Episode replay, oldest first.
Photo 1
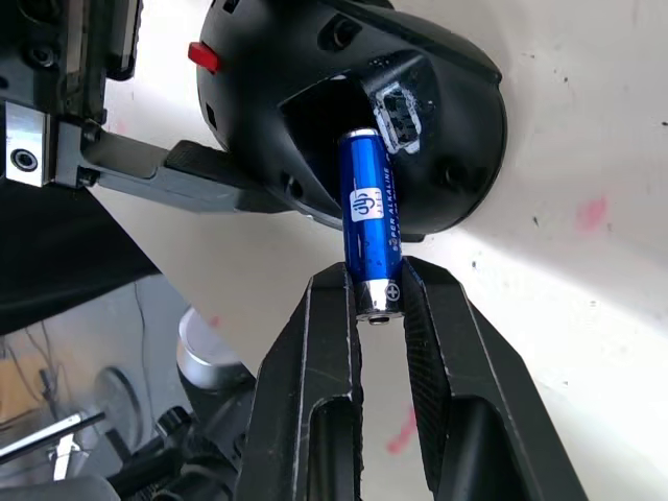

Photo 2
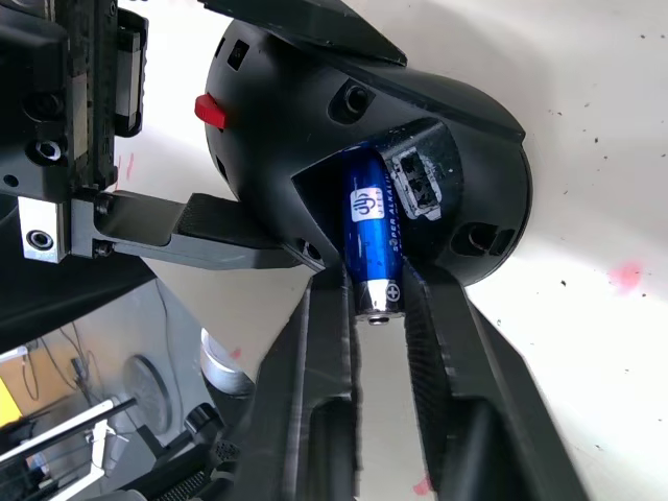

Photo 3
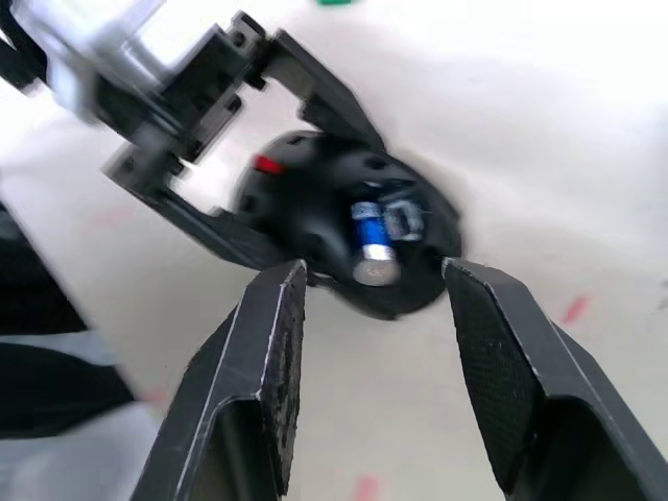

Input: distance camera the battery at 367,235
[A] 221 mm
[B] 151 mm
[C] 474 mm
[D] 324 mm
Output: B
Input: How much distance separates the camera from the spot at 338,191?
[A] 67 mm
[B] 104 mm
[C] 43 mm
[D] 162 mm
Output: D
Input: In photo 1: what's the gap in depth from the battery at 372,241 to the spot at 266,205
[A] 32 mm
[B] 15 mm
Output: A
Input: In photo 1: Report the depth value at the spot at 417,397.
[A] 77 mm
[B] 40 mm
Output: A
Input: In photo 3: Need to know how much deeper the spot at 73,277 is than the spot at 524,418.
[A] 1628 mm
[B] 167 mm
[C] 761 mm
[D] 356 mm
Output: B
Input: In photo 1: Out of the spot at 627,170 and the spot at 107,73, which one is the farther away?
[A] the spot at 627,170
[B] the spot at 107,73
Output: B
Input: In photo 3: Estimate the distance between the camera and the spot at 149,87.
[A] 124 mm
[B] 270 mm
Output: A
